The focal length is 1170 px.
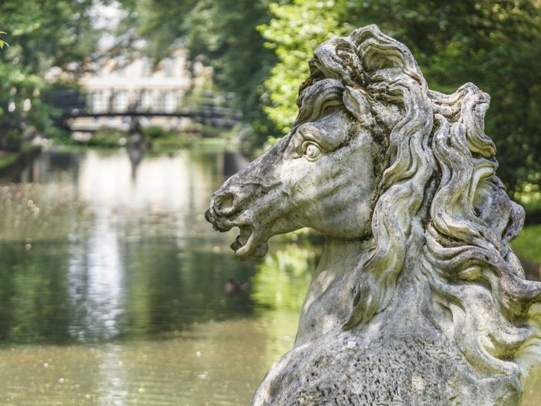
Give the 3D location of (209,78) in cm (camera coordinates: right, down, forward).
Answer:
(-386, -789, 7428)

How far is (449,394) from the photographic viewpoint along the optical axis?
127 inches

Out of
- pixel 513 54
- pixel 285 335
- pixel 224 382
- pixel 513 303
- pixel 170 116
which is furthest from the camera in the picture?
pixel 170 116

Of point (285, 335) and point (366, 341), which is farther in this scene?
point (285, 335)

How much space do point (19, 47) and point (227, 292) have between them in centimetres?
2989

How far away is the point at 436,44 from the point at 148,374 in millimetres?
11181

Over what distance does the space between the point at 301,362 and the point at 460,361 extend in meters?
0.46

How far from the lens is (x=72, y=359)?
32.9 ft

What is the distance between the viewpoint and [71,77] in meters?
71.7

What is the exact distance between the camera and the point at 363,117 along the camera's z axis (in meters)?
3.49

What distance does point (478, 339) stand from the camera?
3.21 metres

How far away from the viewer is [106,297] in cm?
1355

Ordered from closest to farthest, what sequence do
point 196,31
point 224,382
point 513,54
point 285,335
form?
point 224,382 → point 285,335 → point 513,54 → point 196,31

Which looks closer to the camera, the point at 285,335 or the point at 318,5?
the point at 285,335

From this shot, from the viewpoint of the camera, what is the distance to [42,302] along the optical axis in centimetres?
1313

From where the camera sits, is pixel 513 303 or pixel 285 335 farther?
pixel 285 335

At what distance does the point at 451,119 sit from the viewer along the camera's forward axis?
3.49 meters

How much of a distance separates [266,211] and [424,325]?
664 millimetres

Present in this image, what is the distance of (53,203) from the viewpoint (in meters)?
27.0

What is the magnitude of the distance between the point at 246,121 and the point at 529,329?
115 feet

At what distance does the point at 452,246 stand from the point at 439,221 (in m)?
0.08

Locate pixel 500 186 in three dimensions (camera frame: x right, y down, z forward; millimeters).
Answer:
(699, -50, 3542)

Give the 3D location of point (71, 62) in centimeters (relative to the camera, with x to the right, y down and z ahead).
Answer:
(-1138, -806, 6703)
